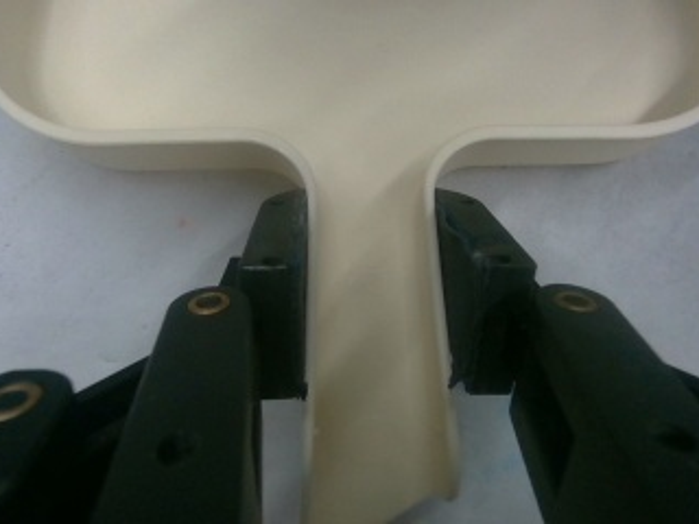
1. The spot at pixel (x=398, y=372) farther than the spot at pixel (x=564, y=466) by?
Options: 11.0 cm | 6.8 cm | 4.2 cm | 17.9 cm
4.2 cm
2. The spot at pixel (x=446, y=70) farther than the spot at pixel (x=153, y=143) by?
2.8 cm
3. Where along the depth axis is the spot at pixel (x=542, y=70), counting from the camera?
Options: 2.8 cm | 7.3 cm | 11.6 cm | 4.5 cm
11.6 cm
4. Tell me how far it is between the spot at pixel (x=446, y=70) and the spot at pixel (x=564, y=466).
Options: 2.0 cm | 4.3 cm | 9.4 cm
9.4 cm
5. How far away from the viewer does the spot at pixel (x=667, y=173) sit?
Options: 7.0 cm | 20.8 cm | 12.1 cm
12.1 cm
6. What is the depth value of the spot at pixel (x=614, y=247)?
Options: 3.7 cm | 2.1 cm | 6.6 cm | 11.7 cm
11.7 cm
